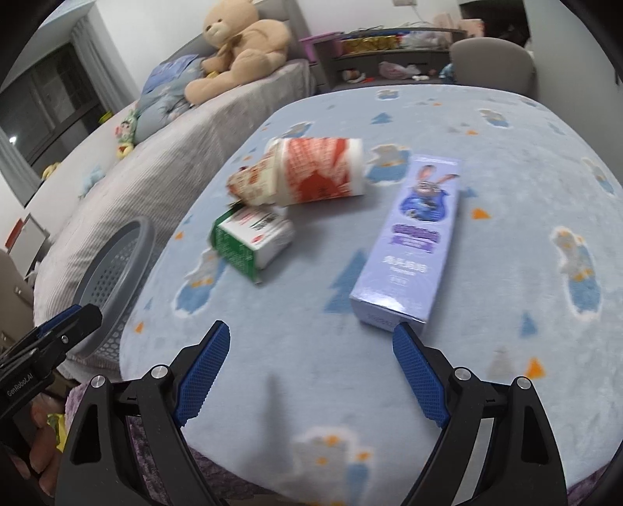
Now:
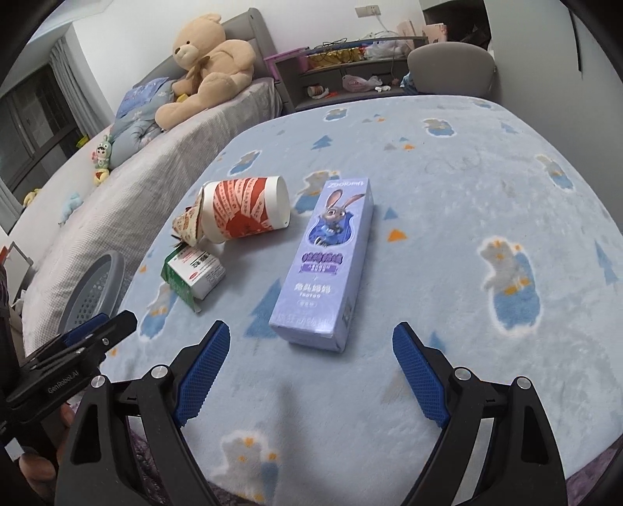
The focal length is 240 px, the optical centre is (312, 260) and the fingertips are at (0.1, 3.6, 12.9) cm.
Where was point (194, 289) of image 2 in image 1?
[258, 254]
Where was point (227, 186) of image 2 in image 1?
[302, 142]
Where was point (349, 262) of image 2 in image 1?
[445, 241]
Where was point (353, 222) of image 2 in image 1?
[449, 201]
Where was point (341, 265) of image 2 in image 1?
[437, 244]
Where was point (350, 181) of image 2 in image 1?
[441, 159]
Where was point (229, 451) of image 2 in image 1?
[303, 453]
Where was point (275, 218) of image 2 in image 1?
[357, 183]
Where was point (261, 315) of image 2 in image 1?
[345, 289]
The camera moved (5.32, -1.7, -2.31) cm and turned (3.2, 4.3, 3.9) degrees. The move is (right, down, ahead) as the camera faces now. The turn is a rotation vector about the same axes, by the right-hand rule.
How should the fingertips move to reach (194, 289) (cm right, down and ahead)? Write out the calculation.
Match in image 1: (258, 254)
Lens distortion: too large to triangulate
Depth by eye ≈ 19.6 cm
Right of the camera ≈ -10.6 cm
Down from the camera ≈ 2.6 cm
From the fingertips = (right, down, depth) - fingertips = (-10.6, 2.6, 19.6) - (0.1, 3.6, 12.9) = (-10.7, -1.0, 6.7) cm
Is that point where the fingertips would close? no
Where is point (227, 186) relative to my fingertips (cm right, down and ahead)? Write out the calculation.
Match in image 1: (302, 142)
Lens distortion: too large to triangulate
Depth by eye ≈ 21.8 cm
Right of the camera ≈ -8.3 cm
Down from the camera ≈ -7.3 cm
From the fingertips = (right, down, depth) - fingertips = (-8.3, -7.3, 21.8) - (0.1, 3.6, 12.9) = (-8.4, -10.9, 8.9) cm
Is that point where the fingertips would close? no
